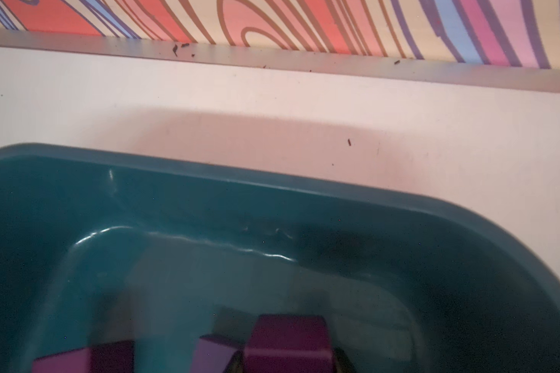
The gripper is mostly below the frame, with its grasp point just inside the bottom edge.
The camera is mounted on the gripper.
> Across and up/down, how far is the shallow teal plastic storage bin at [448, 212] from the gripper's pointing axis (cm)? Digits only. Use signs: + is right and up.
(+5, +5)
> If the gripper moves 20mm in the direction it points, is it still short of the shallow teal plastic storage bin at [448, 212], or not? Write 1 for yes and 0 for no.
0
